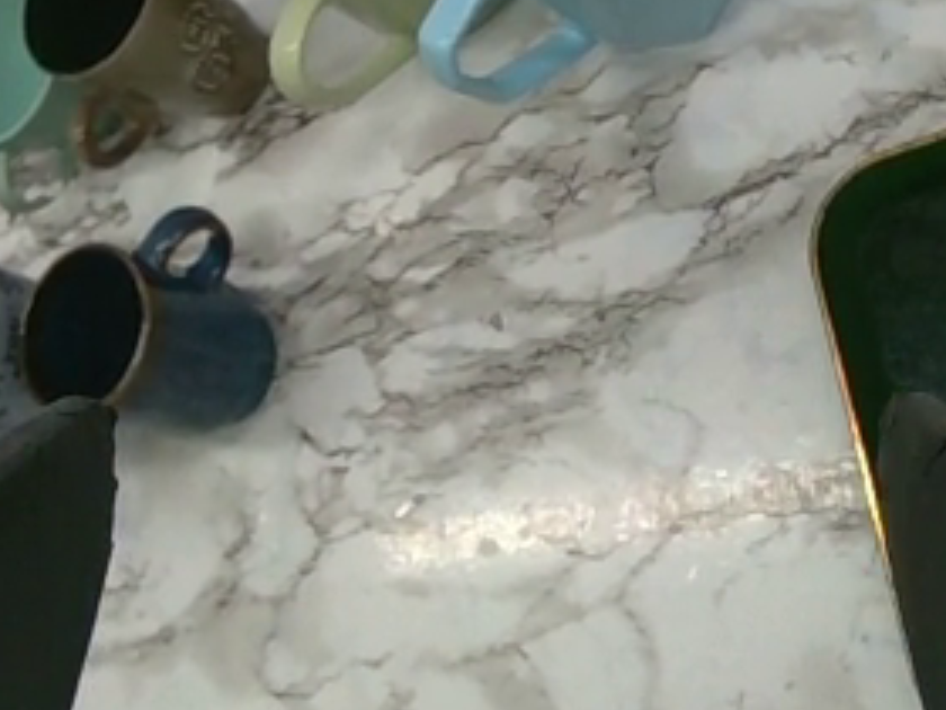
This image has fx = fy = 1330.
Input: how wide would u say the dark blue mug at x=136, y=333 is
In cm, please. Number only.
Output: 8.5
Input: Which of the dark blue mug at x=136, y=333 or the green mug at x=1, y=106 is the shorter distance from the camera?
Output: dark blue mug
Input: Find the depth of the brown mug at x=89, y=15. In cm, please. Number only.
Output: 53.0
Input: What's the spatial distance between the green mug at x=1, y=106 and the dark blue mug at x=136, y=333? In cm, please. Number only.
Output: 16.4
